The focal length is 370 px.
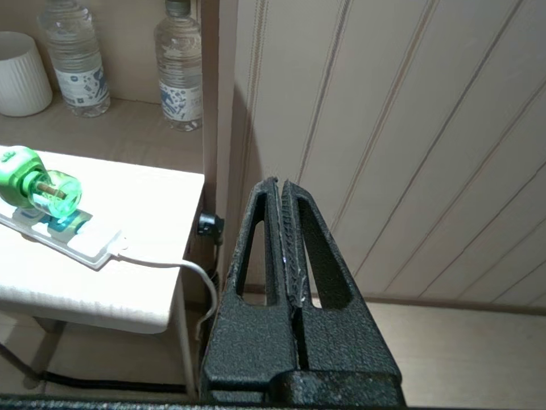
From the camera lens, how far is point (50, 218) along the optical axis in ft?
1.130

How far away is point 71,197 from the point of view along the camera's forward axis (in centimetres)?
34.1

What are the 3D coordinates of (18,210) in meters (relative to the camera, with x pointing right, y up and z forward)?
(-0.251, -0.006, 0.344)

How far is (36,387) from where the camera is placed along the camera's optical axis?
0.872m

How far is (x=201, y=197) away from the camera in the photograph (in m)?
0.433

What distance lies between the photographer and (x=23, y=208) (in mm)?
337

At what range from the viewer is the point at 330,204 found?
0.733 metres

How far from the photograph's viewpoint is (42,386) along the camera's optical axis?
873mm

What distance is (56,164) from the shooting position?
0.433m

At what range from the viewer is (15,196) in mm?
312
